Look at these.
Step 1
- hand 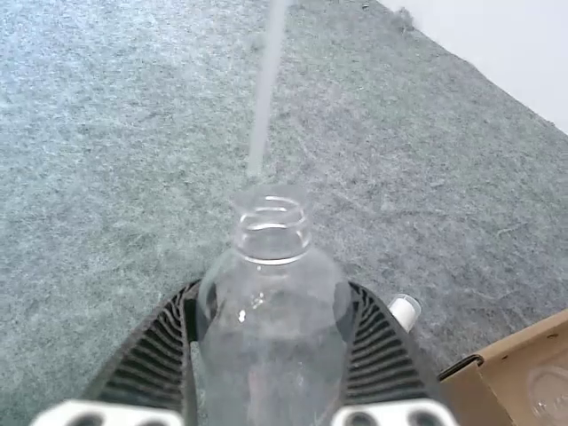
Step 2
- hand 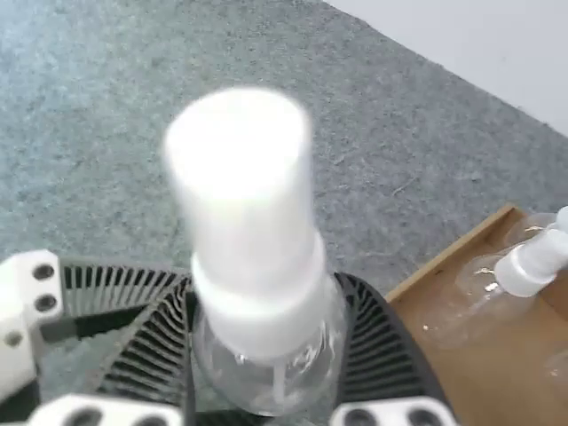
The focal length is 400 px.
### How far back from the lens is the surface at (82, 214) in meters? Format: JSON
{"answer_m": 0.330}

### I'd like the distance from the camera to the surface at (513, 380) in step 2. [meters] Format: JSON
{"answer_m": 0.282}

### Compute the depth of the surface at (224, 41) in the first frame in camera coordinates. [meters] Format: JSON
{"answer_m": 0.405}

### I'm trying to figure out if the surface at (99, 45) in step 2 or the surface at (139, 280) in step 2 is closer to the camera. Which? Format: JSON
{"answer": "surface at (139, 280) in step 2"}

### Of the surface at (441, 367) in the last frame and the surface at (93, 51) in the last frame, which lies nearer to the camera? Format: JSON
{"answer": "surface at (441, 367) in the last frame"}

